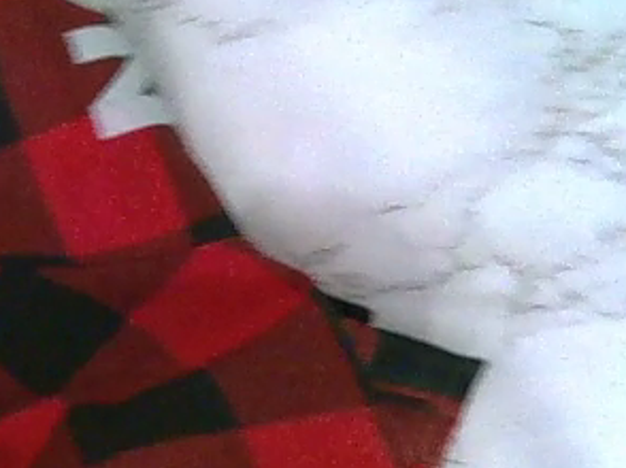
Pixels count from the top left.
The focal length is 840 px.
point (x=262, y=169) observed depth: 26.5 centimeters
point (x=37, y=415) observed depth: 24.3 centimeters
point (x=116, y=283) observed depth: 24.2 centimeters
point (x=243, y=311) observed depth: 24.1 centimeters
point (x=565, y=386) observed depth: 27.9 centimeters
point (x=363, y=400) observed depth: 21.8 centimeters
